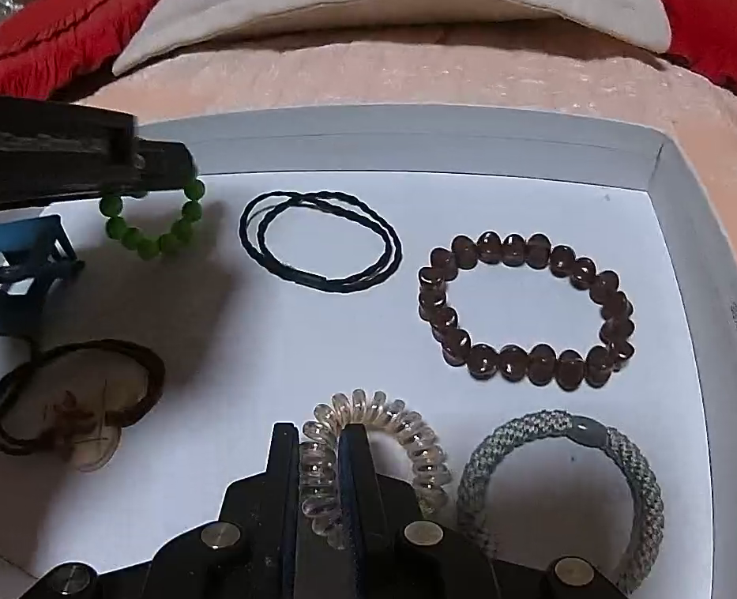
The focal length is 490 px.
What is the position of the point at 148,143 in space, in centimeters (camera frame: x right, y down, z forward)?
(-7.6, -5.6, 15.4)

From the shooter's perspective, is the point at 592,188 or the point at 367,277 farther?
the point at 592,188

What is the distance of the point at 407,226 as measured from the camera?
19.1cm

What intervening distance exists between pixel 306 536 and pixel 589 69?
30.4 centimetres

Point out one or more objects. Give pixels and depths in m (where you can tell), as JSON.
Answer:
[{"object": "green bead bracelet", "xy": [153, 228]}, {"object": "clear coil tie", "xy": [382, 427]}, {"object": "white tray", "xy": [690, 261], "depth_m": 0.153}]

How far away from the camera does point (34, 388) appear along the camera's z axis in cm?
15.8

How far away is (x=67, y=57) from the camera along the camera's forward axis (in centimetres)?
33.6

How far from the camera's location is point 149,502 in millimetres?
128

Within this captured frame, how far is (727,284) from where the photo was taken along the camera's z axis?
0.421ft

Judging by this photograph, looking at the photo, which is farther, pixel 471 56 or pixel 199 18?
pixel 199 18

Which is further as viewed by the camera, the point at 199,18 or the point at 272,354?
the point at 199,18

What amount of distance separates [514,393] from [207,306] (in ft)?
0.370

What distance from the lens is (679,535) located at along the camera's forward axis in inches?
4.16

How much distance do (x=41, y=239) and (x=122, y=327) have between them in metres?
0.060

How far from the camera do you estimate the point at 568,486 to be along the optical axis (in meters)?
0.120

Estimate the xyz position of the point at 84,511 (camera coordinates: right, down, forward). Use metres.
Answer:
(-0.089, 0.068, 0.126)

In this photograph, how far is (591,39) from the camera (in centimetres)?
28.6

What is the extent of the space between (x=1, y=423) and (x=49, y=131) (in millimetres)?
137
